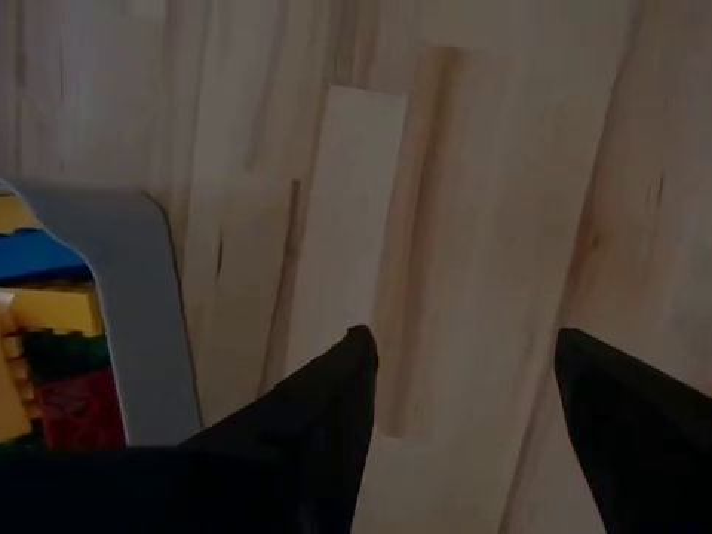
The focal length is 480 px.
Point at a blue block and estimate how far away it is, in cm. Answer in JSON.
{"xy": [21, 257], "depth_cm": 21.9}
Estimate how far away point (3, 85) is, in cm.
27.6
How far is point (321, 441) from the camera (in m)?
0.065
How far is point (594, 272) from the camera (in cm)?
23.0
